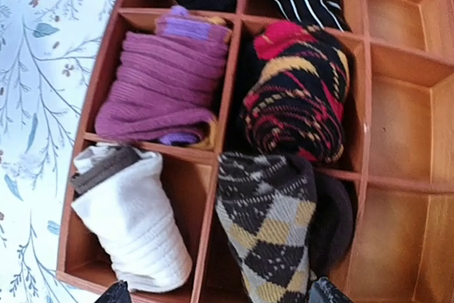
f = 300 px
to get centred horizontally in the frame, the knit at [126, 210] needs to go right.
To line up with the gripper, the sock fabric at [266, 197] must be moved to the left in this image.
